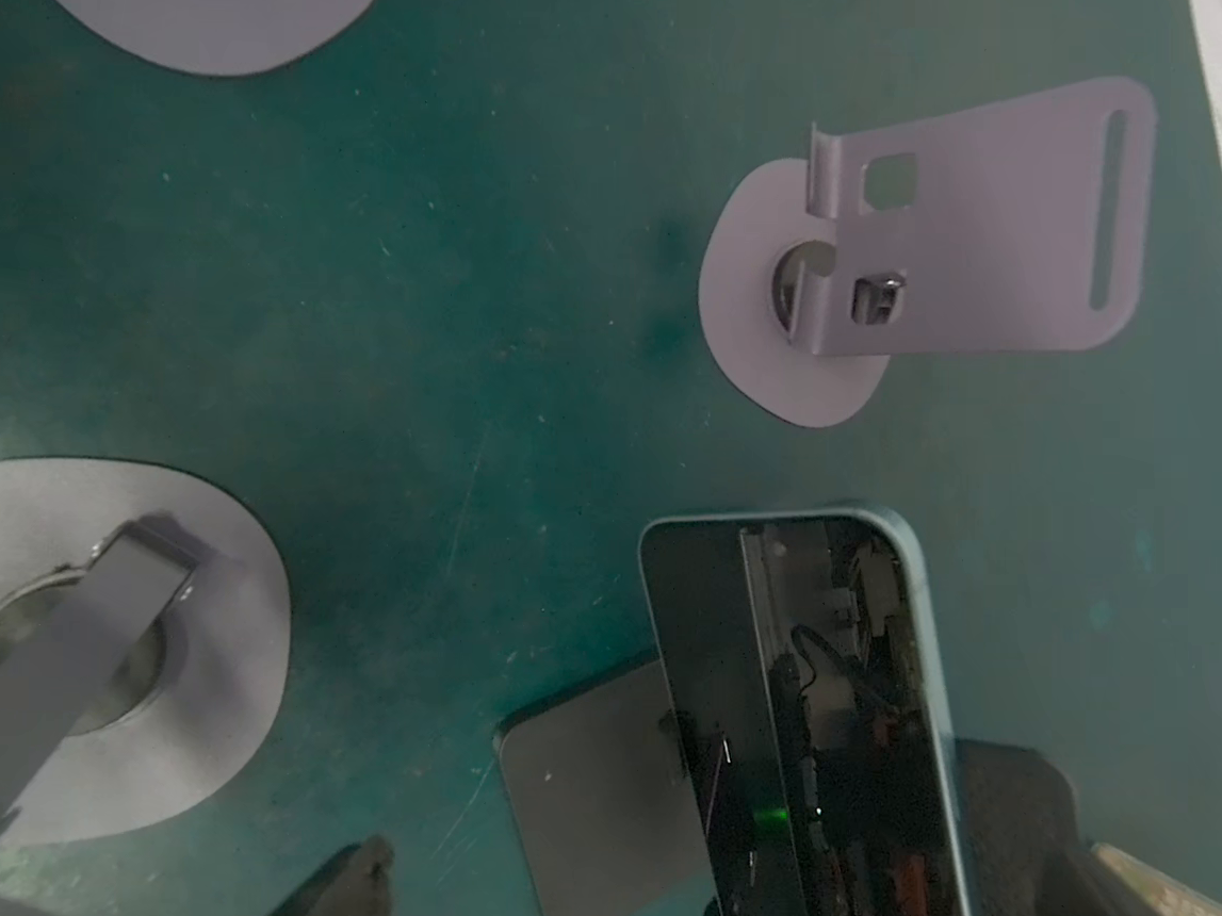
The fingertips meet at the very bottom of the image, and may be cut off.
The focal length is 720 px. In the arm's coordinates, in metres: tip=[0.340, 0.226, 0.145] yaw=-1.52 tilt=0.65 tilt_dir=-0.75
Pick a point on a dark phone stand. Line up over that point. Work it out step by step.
Dark phone stand: pixel (595, 810)
Spot straight below the gripper: (491, 646)
Error right in the image ≈ 0.029 m
Error up in the image ≈ -0.050 m
Image right, in the arm's axes = (cos(yaw), sin(yaw)) = (cos(-1.52), sin(-1.52)) = (0.051, -0.999)
Image up, in the arm's axes = (-sin(yaw), cos(yaw)) = (0.999, 0.051)
Move = error right × image right + error up × image up = 0.029 × (0.051, -0.999) + (-0.050) × (0.999, 0.051) = (-0.048, -0.032) m
Target = tip + move = (0.340, 0.226) + (-0.048, -0.032) = (0.292, 0.194) m
Distance to move = √((-0.048)² + (-0.032)²) = 0.058 m
Lined up before the move (within 0.02 m)? 0.058 ≥ 0.02, so no
